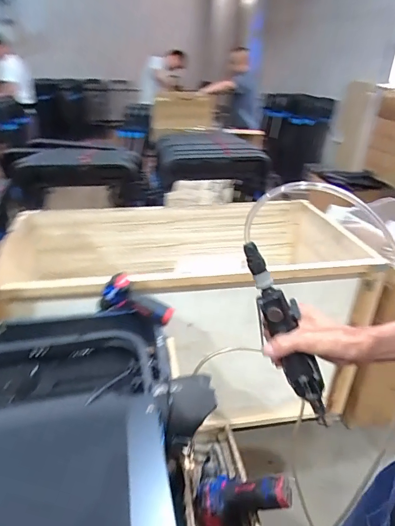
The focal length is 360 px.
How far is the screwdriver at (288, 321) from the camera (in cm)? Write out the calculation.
Edge pixels: (256, 246), (315, 415)
Real span across the view ≈ 25.6 cm
Span in pixels = √((315 − 256)² + (415 − 246)²) = 179 px
Distance from the camera = focal length × real span / span in pixels = 360 × 25.6 / 179 = 51.5 cm
